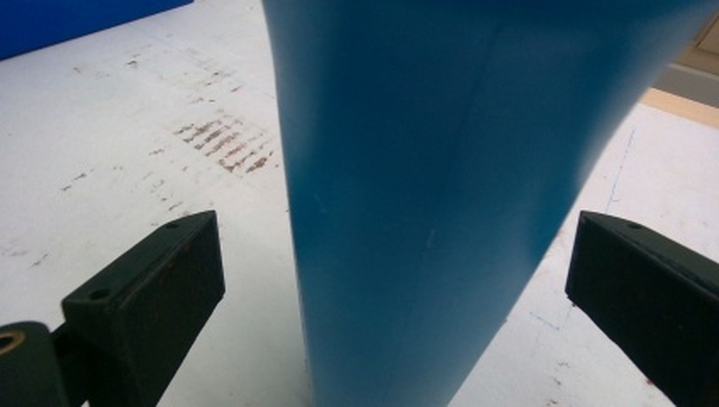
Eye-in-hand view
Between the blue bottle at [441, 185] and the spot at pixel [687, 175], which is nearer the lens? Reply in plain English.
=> Of the blue bottle at [441, 185] and the spot at pixel [687, 175], the one nearer the lens is the blue bottle at [441, 185].
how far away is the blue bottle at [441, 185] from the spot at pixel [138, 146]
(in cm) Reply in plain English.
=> The real-world distance between the spot at pixel [138, 146] and the blue bottle at [441, 185] is approximately 25.6 centimetres.
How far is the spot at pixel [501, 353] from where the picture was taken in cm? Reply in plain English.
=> The depth at the spot at pixel [501, 353] is 16.1 centimetres.
